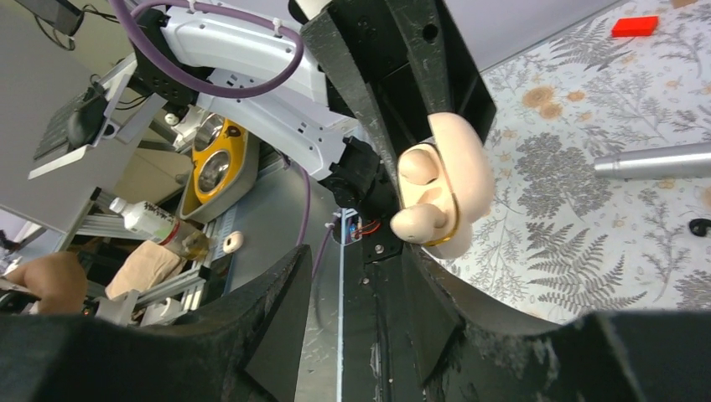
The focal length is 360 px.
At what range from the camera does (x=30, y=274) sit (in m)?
0.772

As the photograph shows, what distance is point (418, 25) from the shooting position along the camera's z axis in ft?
0.582

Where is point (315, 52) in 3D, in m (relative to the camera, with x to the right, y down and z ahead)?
(-0.024, -0.085, 0.200)

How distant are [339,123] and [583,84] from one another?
49.8 cm

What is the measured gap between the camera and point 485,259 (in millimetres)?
475

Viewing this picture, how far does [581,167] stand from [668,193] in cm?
9.5

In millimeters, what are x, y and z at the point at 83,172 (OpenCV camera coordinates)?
(-1581, -185, 2058)

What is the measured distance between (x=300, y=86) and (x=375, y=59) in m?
0.168

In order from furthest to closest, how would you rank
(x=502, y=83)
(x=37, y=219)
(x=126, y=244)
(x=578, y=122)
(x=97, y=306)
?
(x=126, y=244) > (x=37, y=219) > (x=97, y=306) > (x=502, y=83) > (x=578, y=122)

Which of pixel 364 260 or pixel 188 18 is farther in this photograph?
pixel 364 260

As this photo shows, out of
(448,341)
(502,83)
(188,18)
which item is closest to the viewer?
(448,341)

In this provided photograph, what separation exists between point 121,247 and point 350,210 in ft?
7.779

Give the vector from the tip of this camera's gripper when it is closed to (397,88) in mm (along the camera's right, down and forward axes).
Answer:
(24, -89, 69)

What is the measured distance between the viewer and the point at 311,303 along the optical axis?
1.973 ft

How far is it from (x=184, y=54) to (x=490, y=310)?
407mm

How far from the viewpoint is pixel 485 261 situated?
47.2cm

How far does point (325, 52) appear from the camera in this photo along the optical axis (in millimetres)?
198

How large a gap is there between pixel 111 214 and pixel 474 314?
271.9cm

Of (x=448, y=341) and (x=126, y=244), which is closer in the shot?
(x=448, y=341)

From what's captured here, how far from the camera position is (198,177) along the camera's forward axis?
3.294ft

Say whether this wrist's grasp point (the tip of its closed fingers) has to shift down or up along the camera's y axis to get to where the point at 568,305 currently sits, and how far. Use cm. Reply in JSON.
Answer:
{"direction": "down", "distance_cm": 9.1}

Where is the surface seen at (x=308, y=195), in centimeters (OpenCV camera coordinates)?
(-10.3, -1.9, 73.9)

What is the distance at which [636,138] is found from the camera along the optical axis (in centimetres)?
44.5

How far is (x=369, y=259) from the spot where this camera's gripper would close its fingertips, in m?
0.436

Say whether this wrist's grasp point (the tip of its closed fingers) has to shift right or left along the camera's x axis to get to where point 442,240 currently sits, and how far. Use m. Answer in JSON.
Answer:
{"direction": "right", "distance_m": 0.033}

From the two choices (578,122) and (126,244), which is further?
(126,244)

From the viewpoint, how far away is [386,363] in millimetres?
472
